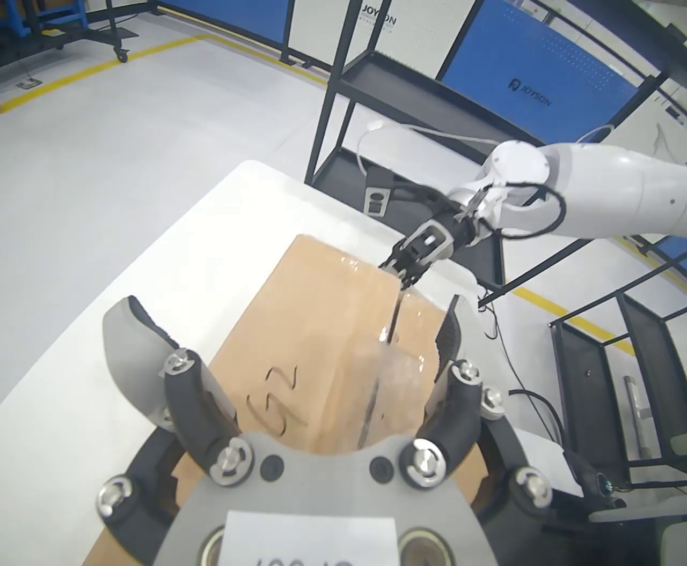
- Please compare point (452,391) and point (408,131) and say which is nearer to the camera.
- Point (452,391).
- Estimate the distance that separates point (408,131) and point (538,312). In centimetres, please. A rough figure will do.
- 189 cm.
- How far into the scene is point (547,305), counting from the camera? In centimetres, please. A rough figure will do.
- 158 cm.
